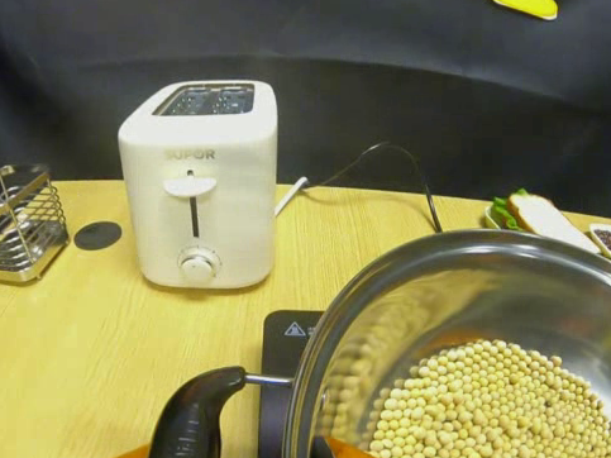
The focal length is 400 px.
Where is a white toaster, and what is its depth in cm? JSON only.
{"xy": [200, 132], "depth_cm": 25.3}
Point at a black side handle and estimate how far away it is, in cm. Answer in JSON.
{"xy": [184, 454], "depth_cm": 10.6}
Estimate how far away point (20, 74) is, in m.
0.437
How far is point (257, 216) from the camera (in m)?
0.301
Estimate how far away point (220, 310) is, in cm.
32.3
